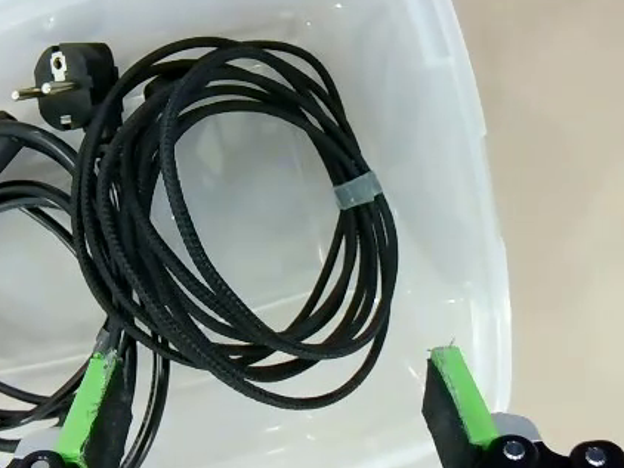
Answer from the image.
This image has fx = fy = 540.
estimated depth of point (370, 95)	256 mm
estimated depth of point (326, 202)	261 mm
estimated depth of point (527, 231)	286 mm
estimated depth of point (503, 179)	277 mm
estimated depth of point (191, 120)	214 mm
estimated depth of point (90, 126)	183 mm
